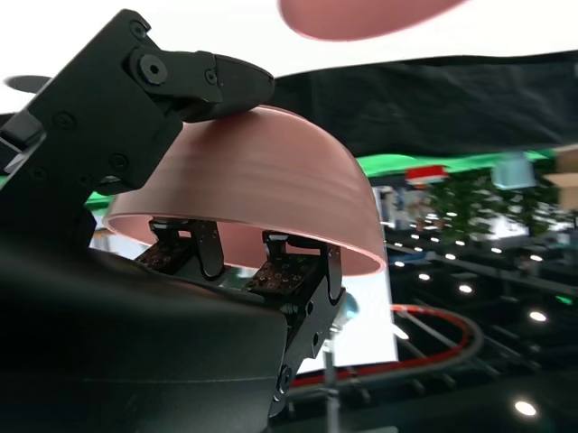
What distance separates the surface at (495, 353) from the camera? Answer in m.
4.080 m
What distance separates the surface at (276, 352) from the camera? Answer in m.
0.085 m
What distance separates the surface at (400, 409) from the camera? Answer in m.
3.600 m
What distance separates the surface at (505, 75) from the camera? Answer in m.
0.794 m
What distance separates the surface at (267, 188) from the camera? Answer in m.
0.114 m
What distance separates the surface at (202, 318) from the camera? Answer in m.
0.067 m
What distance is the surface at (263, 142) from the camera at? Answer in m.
0.120 m
